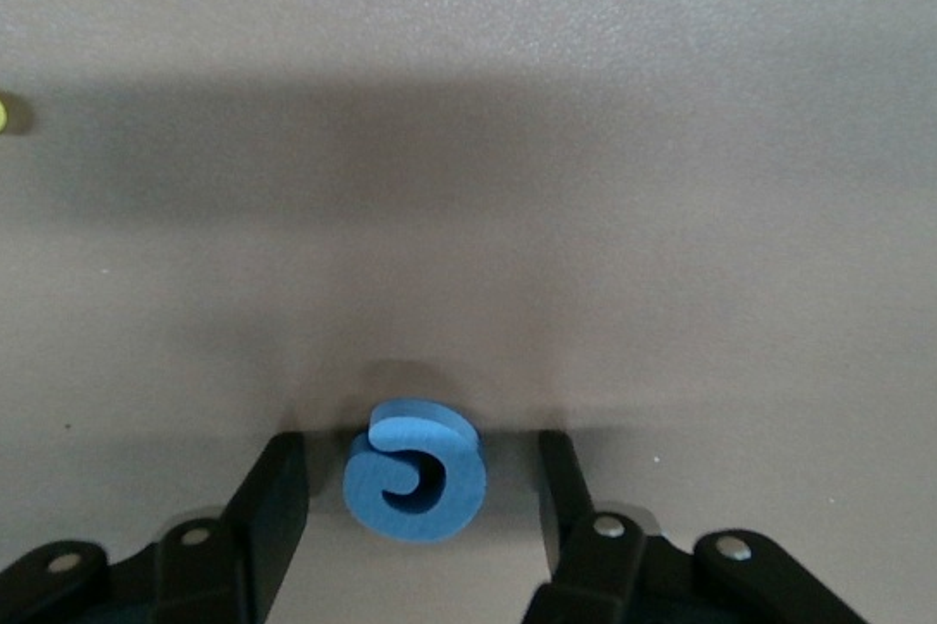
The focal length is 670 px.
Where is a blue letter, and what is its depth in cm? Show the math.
Position in the image: (412, 471)
Edge pixels: (415, 400), (415, 542)
Span in pixels = 542 − 400 = 142 px
Real span ≈ 3.2 cm
Depth = focal length × real span / span in pixels = 670 × 3.2 / 142 = 15.1 cm
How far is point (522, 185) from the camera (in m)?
0.138
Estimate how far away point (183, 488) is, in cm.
15.4
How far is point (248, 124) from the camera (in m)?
0.134
